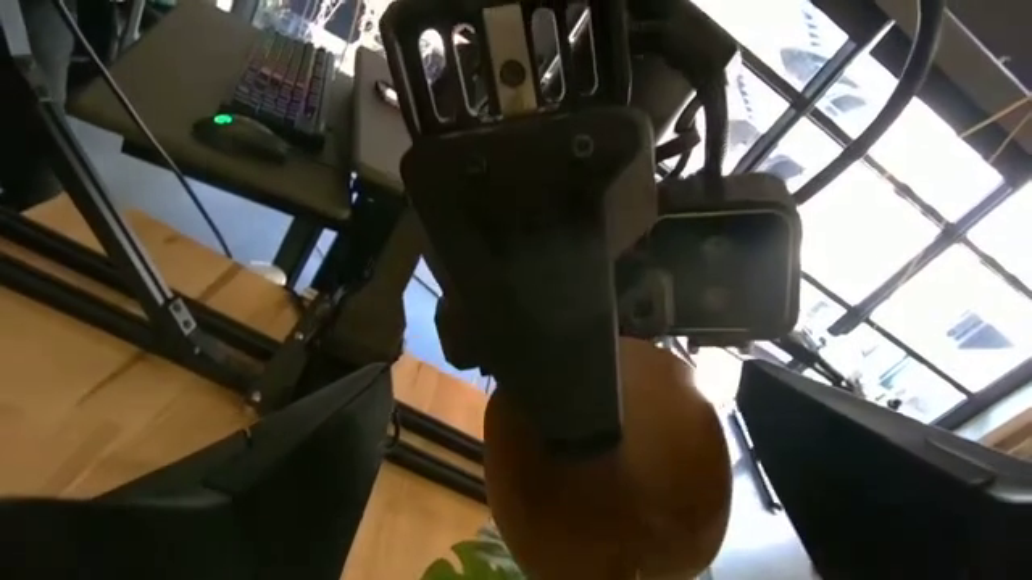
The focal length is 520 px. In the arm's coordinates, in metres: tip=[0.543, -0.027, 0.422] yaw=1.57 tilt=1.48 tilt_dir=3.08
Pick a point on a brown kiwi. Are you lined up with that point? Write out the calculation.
Brown kiwi: pixel (647, 468)
Where the gripper would land if it went straight down: below the picture
Offset right in the picture ≈ 0.008 m
Offset up in the picture ≈ -0.025 m (measured parallel to the ground, though from here the point appears above the landing spot)
Picture right, in the arm's axes = (cos(yaw), sin(yaw)) = (cos(1.57), sin(1.57)) = (0.001, 1.000)
Picture up, in the arm's axes = (-sin(yaw), cos(yaw)) = (-1.000, 0.001)
Move = offset right × picture right + offset up × picture up = 0.008 × (0.001, 1.000) + (-0.025) × (-1.000, 0.001) = (0.025, 0.008) m
New position = tip + move = (0.543, -0.027) + (0.025, 0.008) = (0.568, -0.019) m
Distance to move = √(0.025² + 0.008²) = 0.026 m
Lined up (within 0.02 m)? 0.026 ≥ 0.02, so no
